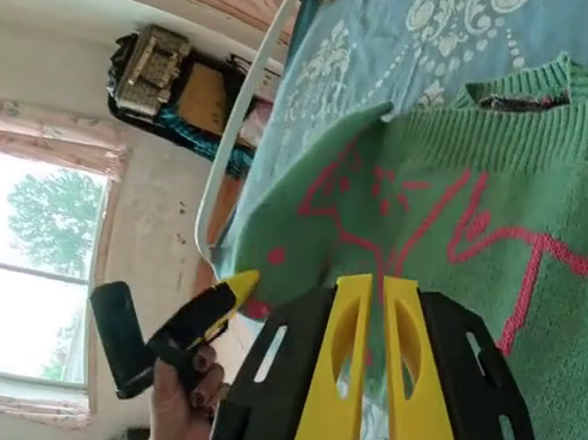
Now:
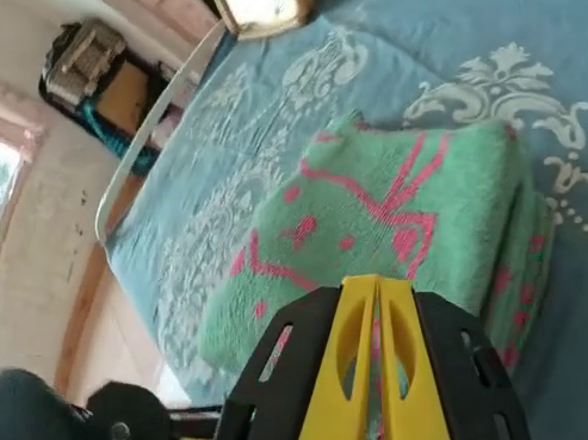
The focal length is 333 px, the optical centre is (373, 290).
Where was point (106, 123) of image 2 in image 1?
[191, 128]
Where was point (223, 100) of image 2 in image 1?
[325, 69]
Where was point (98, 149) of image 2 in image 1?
[188, 157]
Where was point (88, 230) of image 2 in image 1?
[190, 239]
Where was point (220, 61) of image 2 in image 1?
[305, 31]
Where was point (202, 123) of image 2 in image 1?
[303, 100]
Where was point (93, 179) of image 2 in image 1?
[188, 187]
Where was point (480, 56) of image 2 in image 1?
out of view
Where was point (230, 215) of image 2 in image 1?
hidden
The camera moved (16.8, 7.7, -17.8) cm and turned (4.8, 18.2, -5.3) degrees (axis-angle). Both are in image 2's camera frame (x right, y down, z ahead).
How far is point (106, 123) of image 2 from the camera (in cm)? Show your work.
Match in image 1: (191, 128)
Lens distortion: too large to triangulate
Estimated depth ≈ 194.8 cm
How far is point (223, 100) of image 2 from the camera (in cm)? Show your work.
Match in image 1: (325, 69)
Lens distortion: too large to triangulate
Estimated depth ≈ 89.4 cm
